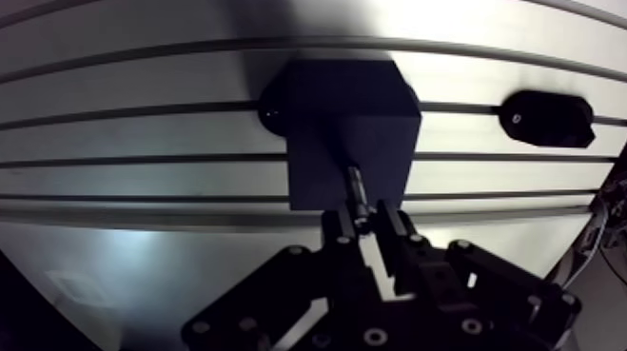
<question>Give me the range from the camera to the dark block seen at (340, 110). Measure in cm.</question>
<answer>About 19.4 cm.</answer>
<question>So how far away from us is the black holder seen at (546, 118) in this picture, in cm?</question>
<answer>Estimated at 24.9 cm.</answer>
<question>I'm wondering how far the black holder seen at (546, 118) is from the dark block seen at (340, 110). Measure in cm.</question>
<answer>~18.3 cm</answer>
